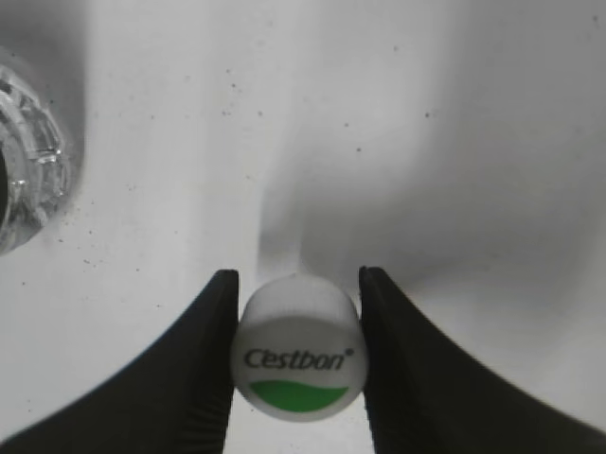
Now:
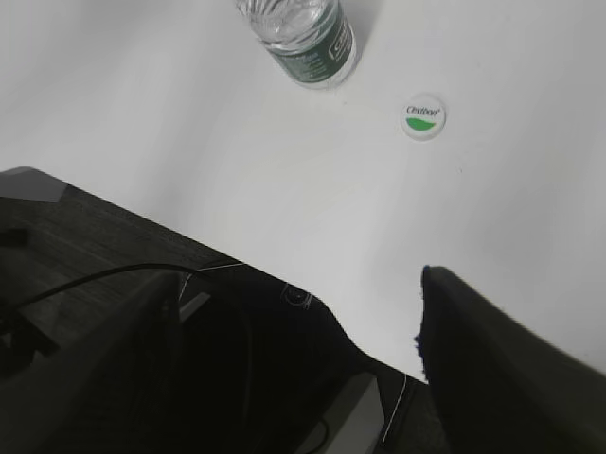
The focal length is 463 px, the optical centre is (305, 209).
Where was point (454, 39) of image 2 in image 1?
[270, 86]
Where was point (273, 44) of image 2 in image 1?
out of view
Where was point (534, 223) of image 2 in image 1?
out of view
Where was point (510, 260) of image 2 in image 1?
out of view
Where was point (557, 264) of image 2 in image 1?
out of view
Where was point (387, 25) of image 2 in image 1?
[109, 65]
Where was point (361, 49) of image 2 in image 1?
[75, 135]
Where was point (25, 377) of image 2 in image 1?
on the gripper
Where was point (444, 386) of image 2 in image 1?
on the gripper
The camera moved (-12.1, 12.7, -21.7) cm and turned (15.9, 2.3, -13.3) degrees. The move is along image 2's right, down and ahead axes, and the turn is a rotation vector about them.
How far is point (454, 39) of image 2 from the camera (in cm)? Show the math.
In image 1: (270, 86)
Lens distortion: small
Without the rotation = (270, 86) rotated by (-15.9, -2.3, 13.3) degrees = (267, 209)
Shift in x = 267 − 454 = -187 px
Pixels from centre = 267 − 305 = -38 px
Depth = (focal length × move right − pixels from centre × move ahead) ÷ shift = (463 × (-12.1) − (-38) × (-21.7)) ÷ (-187) = (-5602.3 − 824.6) ÷ (-187) = -6426.9 ÷ (-187) = 34.4 cm
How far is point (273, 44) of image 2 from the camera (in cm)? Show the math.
In image 1: out of view, so can't triangulate
Depth ≈ 29.8 cm
